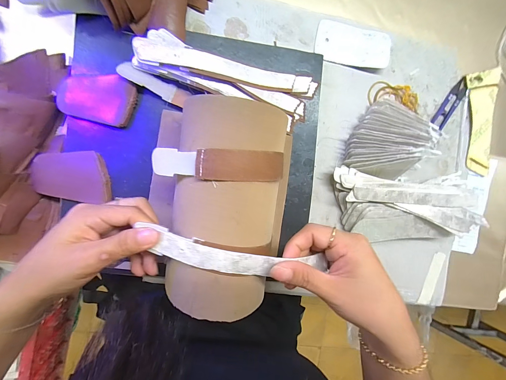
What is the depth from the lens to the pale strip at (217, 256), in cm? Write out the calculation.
Opposite edges: (134, 227), (327, 261)
Actual size across the line of sight ~ 16.8 cm
Size in pixels = sqrt((327 - 134)**2 + (261 - 227)**2) = 196 px
Focal length ~ 260 px
Distance = focal length * actual size / size in pixels = 260 * 16.8 / 196 = 22.3 cm
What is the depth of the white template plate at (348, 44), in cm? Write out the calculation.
Opposite edges: (315, 37), (390, 55)
Actual size across the line of sight ~ 10.6 cm
Size in pixels = sqrt((390 - 315)**2 + (55 - 37)**2) = 77 px
Distance = focal length * actual size / size in pixels = 260 * 10.6 / 77 = 35.8 cm
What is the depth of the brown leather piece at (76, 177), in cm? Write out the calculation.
Opposite edges: (30, 178), (110, 178)
Actual size across the line of sight ~ 9.3 cm
Size in pixels = 110 - 30 = 80 px
Distance = focal length * actual size / size in pixels = 260 * 9.3 / 80 = 30.2 cm
